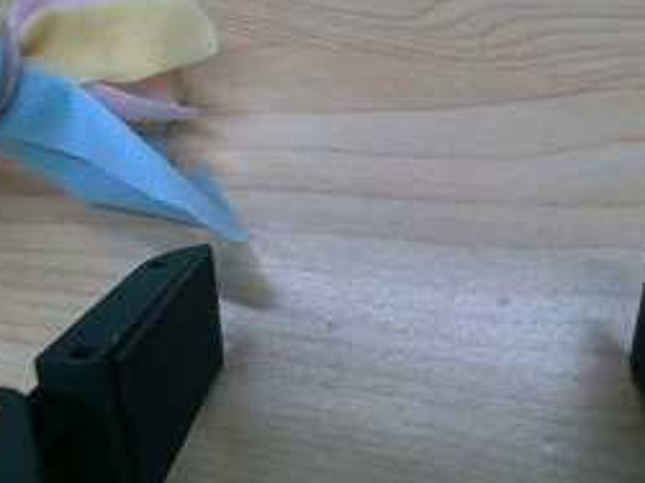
Can you tell if the point at (x=533, y=399) is closer to the camera than the point at (x=610, y=75)? Reply YES or NO.
YES.
Estimate depth: the cloth tails located at (x=114, y=147). Report lengths in centimetres. Digits only.
10.5
Find the depth of the point at (x=592, y=47). Report lengths in centimetres. Digits only.
13.4
Estimate the camera's range to the point at (x=70, y=265). Report lengths in centimetres. Digits only.
11.6
Distance of the point at (x=633, y=291) from the lens (centimetres)? Digits only.
10.2
What distance separates the point at (x=540, y=394) from the camera (centimetres)? Digits only.
9.4
How far is the cloth tails located at (x=114, y=147) away from the point at (x=592, y=47) (centimetres)? Digits only.
11.3
I'd like to know the distance between the point at (x=533, y=399) and the point at (x=350, y=253). Report lengths in centimetres. Digits only.
4.4
